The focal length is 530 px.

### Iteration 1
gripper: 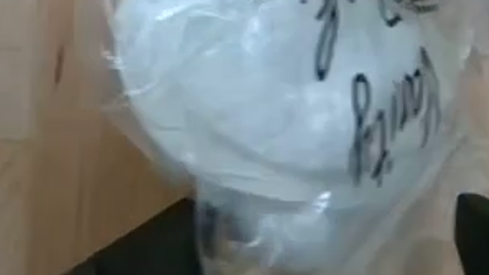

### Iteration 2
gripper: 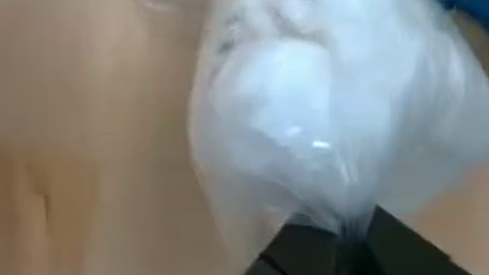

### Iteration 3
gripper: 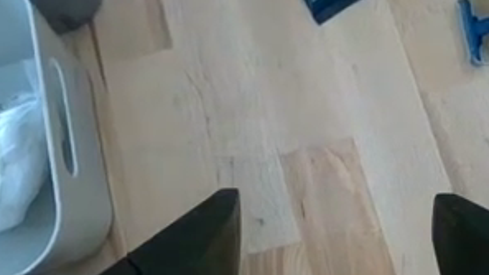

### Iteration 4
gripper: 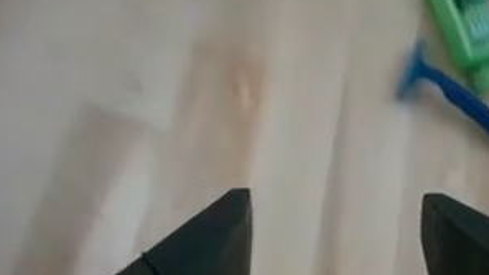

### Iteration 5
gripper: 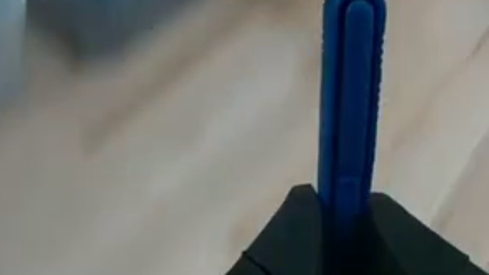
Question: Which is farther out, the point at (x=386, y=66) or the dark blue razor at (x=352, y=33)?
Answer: the point at (x=386, y=66)

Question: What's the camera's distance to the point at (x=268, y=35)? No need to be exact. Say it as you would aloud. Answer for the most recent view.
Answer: thirty-seven centimetres

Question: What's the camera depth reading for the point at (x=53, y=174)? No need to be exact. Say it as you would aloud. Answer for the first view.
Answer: twelve centimetres

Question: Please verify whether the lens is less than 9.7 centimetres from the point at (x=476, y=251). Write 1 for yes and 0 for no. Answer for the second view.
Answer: 0

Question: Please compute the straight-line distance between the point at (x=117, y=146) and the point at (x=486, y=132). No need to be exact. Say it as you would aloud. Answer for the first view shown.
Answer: ten centimetres

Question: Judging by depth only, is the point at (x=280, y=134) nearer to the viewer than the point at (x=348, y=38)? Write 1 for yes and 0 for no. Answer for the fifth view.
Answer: 0

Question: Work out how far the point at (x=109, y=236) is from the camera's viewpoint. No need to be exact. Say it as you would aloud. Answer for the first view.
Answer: twelve centimetres

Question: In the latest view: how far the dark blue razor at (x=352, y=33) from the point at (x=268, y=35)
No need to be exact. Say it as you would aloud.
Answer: twenty-nine centimetres

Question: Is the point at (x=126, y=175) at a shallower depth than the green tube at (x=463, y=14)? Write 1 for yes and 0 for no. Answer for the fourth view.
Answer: 1

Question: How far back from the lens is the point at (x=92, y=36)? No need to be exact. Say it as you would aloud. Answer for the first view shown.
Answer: twelve centimetres

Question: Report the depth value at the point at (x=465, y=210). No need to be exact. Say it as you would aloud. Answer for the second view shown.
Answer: seventeen centimetres

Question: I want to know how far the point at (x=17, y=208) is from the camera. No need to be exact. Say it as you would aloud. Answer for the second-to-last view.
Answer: twenty-three centimetres

